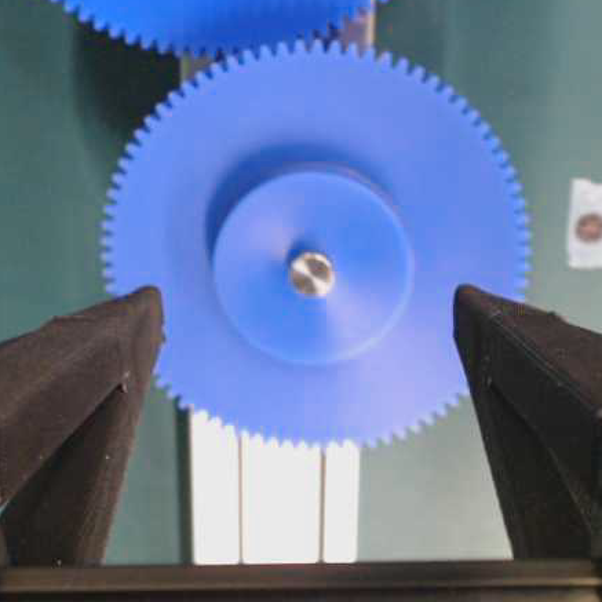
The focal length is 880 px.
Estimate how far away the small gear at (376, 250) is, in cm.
25.7
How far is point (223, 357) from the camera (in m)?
0.263
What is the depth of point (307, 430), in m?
0.271
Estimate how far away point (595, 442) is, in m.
0.101
